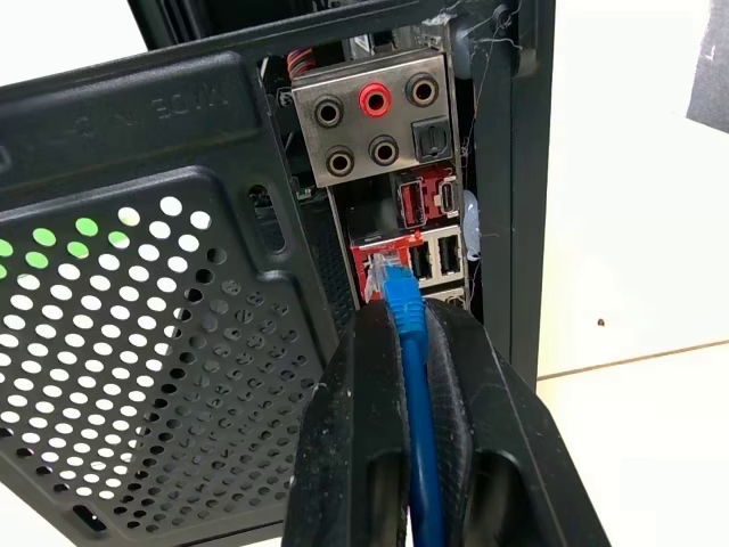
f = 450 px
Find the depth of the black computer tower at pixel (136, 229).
0.11 metres
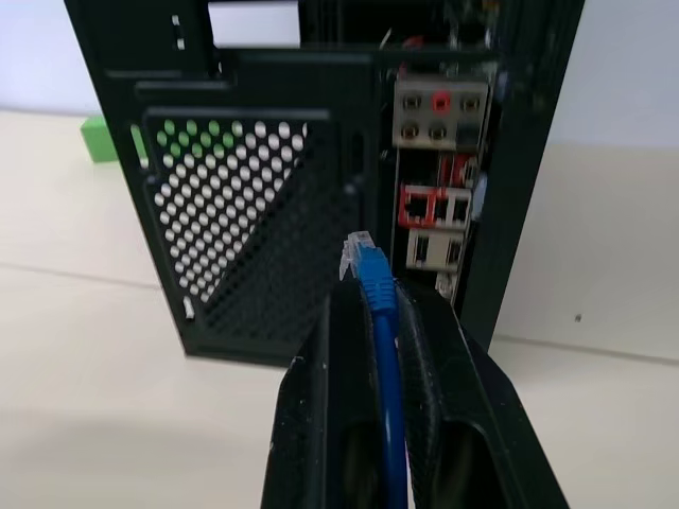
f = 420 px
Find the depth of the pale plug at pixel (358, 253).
0.10 metres
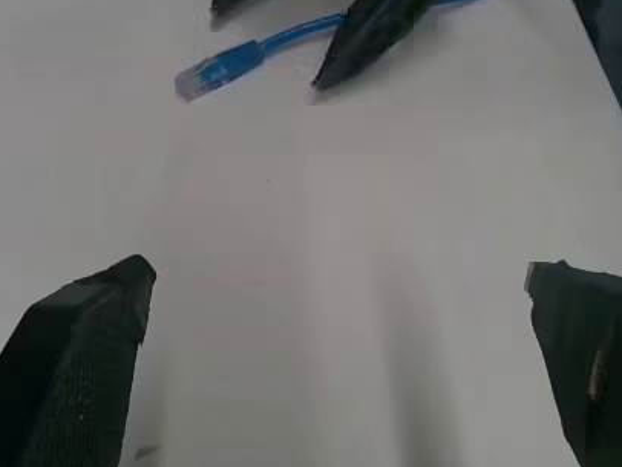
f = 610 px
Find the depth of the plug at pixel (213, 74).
0.25 metres
